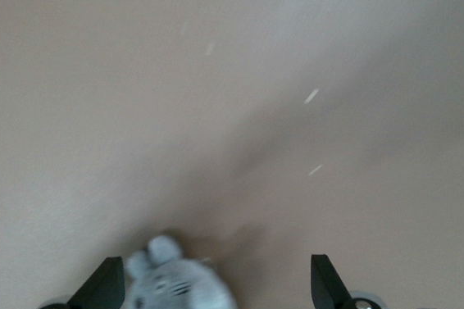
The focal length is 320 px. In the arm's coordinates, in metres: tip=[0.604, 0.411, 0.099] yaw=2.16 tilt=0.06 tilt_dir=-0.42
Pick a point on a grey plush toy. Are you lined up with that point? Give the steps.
Grey plush toy: pixel (184, 302)
Going straight down, the gripper lands at: (230, 200)
Offset right in the picture ≈ -0.030 m
Offset up in the picture ≈ -0.057 m
Picture right, in the arm's axes = (cos(yaw), sin(yaw)) = (cos(2.16), sin(2.16)) = (-0.556, 0.831)
Picture up, in the arm's axes = (-sin(yaw), cos(yaw)) = (-0.831, -0.556)
Move = offset right × picture right + offset up × picture up = -0.030 × (-0.556, 0.831) + (-0.057) × (-0.831, -0.556) = (0.064, 0.007) m
Target = tip + move = (0.604, 0.411) + (0.064, 0.007) = (0.668, 0.418) m
Distance to move = √(0.064² + 0.007²) = 0.064 m
Lined up (within 0.02 m)? 0.064 ≥ 0.02, so no
